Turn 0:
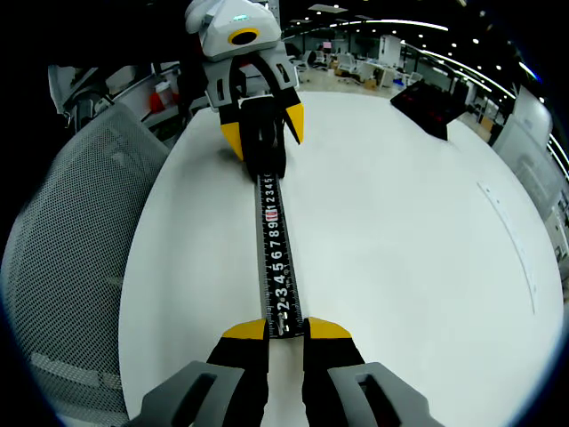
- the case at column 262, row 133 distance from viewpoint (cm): 18
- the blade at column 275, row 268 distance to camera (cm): 14
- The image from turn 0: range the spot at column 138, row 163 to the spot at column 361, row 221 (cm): 35
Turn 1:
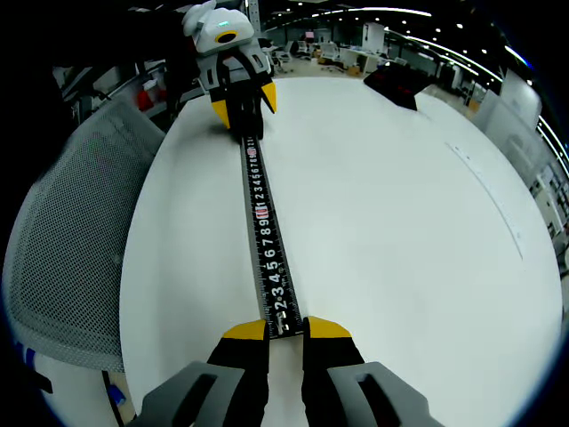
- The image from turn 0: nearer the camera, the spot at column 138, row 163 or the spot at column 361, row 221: spot at column 361, row 221
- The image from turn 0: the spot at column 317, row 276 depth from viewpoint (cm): 15
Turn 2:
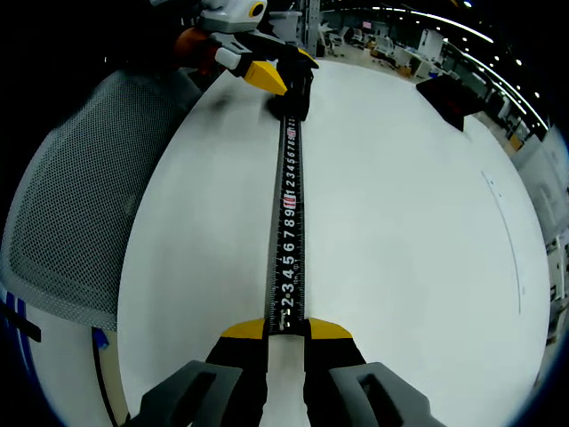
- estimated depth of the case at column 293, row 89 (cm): 20
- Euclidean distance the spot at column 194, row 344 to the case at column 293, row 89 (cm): 29
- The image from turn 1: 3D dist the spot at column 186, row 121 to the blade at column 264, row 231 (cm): 36
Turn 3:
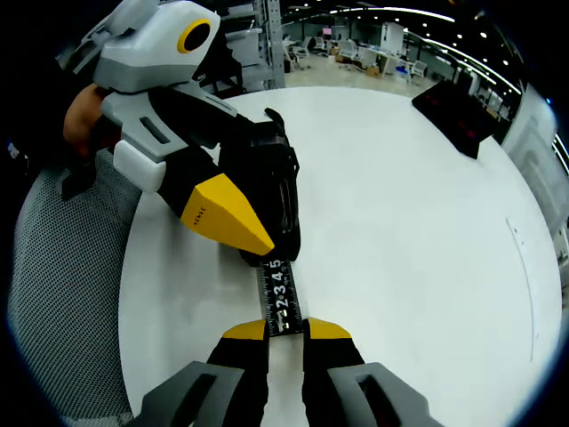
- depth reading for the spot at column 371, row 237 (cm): 16
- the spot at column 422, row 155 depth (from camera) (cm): 22
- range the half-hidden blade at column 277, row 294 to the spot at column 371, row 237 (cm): 10
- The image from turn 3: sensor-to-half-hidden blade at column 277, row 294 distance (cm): 12
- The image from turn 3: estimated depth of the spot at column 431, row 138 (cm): 25
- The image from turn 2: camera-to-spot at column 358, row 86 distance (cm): 29
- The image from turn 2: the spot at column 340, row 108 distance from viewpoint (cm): 24
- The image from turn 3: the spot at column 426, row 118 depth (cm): 30
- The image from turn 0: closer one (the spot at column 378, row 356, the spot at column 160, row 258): spot at column 378, row 356
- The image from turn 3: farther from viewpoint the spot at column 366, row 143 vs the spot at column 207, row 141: spot at column 366, row 143
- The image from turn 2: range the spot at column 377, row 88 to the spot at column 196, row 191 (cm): 41
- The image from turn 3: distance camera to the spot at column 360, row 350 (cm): 11
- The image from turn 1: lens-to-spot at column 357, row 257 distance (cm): 15
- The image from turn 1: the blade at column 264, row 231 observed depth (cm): 16
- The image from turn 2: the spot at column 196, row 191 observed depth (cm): 17
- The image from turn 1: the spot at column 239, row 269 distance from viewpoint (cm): 15
